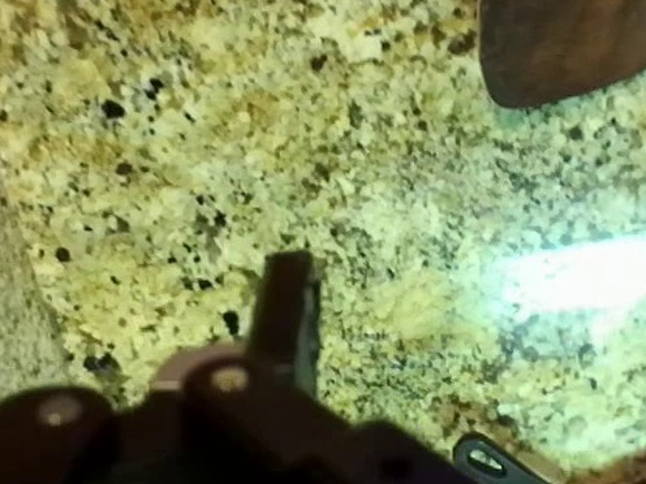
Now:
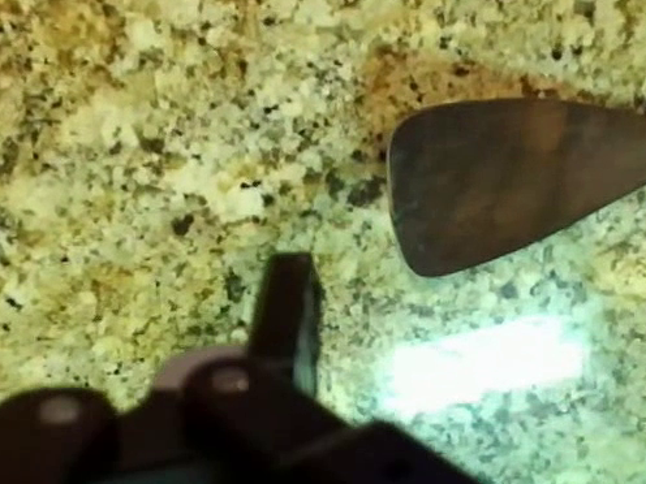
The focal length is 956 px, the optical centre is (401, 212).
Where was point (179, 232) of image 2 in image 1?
[315, 68]
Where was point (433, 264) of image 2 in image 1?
[512, 97]
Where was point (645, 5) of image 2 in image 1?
out of view
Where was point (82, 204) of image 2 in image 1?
[244, 42]
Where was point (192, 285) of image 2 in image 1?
[323, 112]
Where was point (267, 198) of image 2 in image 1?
[385, 44]
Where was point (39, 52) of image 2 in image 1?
out of view
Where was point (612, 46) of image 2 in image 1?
out of view
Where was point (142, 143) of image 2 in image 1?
out of view
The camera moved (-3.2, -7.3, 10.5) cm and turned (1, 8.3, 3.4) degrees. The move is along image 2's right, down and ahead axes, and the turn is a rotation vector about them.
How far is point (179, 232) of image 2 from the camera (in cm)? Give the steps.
Same point in image 1: (315, 68)
Lens distortion: small
With the camera's turn undone = (315, 68) rotated by (-1, -8.3, -3.4) degrees = (165, 91)
Parallax in y = 91 - 232 = -141 px
Pixels from centre = 91 - 212 = -121 px
Depth = (focal length * move down - pixels from centre * move ahead) / parallax = (956 * (-7.3) - (-121) * 10.5) / (-141) = (-6978.8 - (-1270.5)) / (-141) = -5708.3 / (-141) = 40.5 cm
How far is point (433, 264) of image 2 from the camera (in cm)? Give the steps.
Same point in image 1: (512, 97)
Lens distortion: small
With the camera's turn undone = (512, 97) rotated by (-1, -8.3, -3.4) degrees = (367, 112)
Parallax in y = 112 - 264 = -152 px
Pixels from centre = 112 - 212 = -100 px
Depth = (focal length * move down - pixels from centre * move ahead) / parallax = (956 * (-7.3) - (-100) * 10.5) / (-152) = (-6978.8 - (-1050)) / (-152) = -5928.8 / (-152) = 39.0 cm
